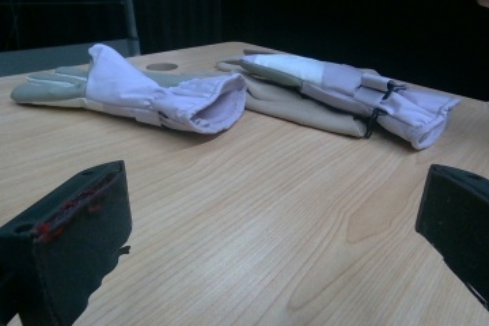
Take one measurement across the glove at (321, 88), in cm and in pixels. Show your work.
True size: about 23.2 cm
Edge pixels: (240, 63), (445, 126)
Size in pixels = sqrt((445 - 240)^2 + (126 - 63)^2) = 214 px
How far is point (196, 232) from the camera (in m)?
0.176
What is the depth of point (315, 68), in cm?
32.4
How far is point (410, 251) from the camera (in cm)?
17.2
